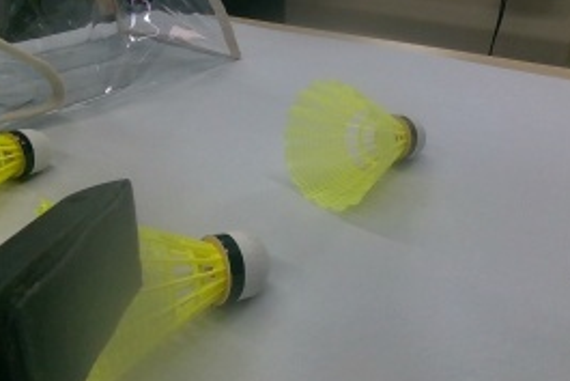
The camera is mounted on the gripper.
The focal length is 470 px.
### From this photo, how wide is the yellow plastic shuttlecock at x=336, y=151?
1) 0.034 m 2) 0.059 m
2

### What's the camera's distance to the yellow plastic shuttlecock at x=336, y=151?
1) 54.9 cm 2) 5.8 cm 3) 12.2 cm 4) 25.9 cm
4

